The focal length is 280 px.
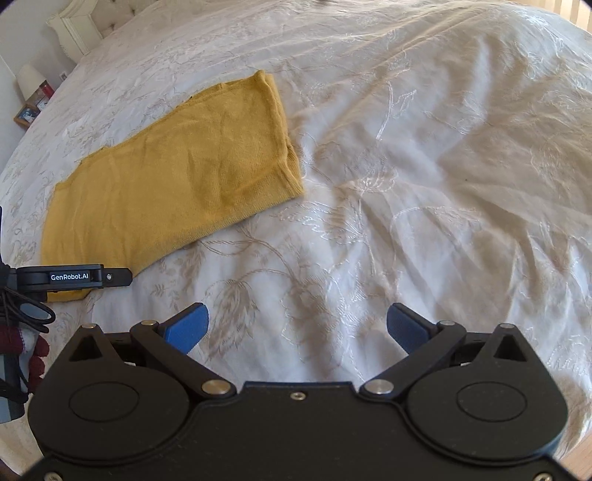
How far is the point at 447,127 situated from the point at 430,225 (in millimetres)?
118

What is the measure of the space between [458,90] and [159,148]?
0.366 m

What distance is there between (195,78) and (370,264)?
1.382 feet

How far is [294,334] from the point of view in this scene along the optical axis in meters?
0.179

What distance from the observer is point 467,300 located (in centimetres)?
16.5

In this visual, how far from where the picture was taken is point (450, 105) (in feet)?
0.771

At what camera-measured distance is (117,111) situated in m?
0.421

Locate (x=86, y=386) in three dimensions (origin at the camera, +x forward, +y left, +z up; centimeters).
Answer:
(4.4, 5.2, -3.5)

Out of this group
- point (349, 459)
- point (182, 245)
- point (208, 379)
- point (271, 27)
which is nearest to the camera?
point (349, 459)

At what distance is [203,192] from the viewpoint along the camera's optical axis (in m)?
0.252

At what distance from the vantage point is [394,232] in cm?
19.8

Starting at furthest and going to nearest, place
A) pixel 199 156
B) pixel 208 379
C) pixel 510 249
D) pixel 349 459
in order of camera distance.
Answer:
pixel 199 156
pixel 510 249
pixel 208 379
pixel 349 459

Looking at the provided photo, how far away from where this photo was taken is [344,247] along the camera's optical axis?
0.657 feet

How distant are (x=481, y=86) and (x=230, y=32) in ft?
1.850

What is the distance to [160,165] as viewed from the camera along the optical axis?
286mm

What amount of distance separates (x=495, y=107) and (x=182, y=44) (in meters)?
0.737

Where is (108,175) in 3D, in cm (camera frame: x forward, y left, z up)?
(31.1, 27.1, 9.6)

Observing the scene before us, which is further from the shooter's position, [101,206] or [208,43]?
[208,43]

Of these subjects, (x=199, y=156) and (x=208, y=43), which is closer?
(x=199, y=156)

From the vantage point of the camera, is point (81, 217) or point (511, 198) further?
point (81, 217)

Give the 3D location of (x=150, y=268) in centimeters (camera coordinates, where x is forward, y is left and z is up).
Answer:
(23.0, 14.1, -2.4)

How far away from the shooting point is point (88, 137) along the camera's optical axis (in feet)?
1.318

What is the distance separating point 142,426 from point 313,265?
0.540 feet
